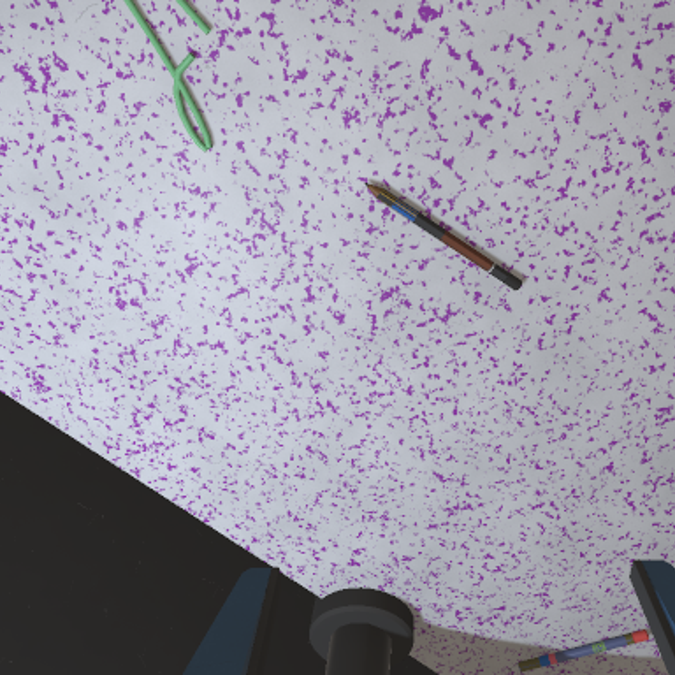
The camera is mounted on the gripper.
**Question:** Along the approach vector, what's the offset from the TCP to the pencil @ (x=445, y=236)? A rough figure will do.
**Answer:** 22 centimetres

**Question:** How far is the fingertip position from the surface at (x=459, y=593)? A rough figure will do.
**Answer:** 39 centimetres

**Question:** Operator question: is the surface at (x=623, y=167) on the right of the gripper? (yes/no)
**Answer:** yes

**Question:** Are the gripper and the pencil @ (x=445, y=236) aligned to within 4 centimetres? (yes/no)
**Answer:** yes

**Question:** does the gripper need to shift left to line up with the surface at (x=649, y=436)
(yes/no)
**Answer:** no

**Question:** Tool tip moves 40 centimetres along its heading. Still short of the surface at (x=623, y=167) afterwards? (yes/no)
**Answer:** no

